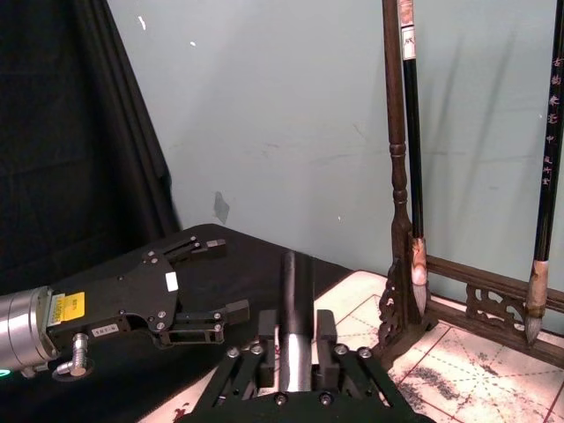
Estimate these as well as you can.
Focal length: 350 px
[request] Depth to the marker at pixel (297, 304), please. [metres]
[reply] It's about 0.160 metres away.
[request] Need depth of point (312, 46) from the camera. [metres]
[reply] It's about 0.437 metres away.
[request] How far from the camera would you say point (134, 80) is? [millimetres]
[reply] Point (134, 80) sits about 816 millimetres away.
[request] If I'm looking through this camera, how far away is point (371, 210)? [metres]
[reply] Approximately 0.458 metres.
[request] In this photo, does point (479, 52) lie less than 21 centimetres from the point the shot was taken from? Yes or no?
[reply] no
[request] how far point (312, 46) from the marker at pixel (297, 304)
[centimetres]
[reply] 37.6 centimetres
